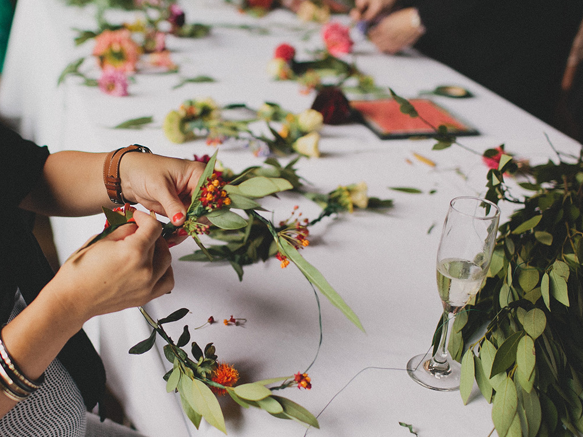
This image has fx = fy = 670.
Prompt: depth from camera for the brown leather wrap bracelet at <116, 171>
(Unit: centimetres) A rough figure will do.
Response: That's 77 centimetres.

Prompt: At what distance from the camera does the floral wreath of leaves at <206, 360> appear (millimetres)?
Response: Roughly 584 millimetres from the viewpoint.

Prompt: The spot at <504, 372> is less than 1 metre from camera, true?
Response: Yes

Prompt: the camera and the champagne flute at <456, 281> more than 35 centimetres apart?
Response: Yes

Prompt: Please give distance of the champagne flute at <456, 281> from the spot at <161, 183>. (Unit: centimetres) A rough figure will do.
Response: Roughly 32 centimetres in a straight line.

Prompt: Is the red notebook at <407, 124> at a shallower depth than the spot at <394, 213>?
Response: No

